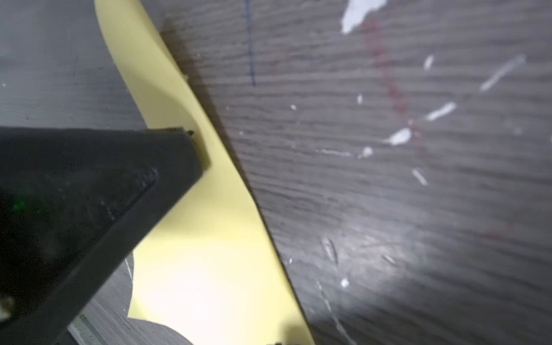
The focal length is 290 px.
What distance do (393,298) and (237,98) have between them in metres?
0.070

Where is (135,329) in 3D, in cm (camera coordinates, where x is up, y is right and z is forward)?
(-9.1, -8.7, 18.2)

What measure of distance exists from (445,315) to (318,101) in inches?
2.19

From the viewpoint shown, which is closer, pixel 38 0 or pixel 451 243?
pixel 451 243

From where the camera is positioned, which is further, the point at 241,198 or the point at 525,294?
the point at 241,198

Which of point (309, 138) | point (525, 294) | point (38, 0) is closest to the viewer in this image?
point (525, 294)

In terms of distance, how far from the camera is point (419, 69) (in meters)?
0.060

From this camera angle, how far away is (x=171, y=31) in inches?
4.45

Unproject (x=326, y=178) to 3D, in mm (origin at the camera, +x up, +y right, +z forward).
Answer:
(-2, 13, 77)

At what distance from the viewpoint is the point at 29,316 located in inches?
3.03

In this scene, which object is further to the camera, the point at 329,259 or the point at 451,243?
the point at 329,259

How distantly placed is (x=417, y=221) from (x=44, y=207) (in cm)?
9.3

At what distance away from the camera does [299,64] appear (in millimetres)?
79

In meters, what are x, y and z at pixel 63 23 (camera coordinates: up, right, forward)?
(0.079, -0.122, 0.181)

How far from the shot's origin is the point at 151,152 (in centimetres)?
9.2

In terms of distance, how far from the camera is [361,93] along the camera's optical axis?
0.068m

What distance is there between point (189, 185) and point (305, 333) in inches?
2.29

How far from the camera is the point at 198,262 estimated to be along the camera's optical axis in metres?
0.121

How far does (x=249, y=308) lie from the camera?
10.2 centimetres

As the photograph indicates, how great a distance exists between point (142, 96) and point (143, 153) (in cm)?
4.4

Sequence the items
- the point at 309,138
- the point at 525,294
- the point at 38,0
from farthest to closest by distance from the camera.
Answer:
the point at 38,0, the point at 309,138, the point at 525,294

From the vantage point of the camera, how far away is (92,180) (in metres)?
0.084
